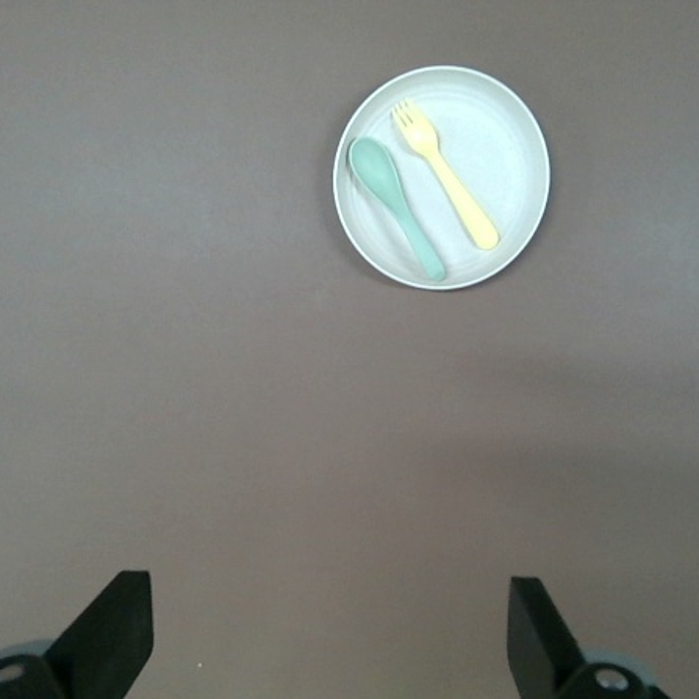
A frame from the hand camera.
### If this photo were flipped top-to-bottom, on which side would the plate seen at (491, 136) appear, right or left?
right

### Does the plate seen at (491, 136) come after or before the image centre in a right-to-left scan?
before

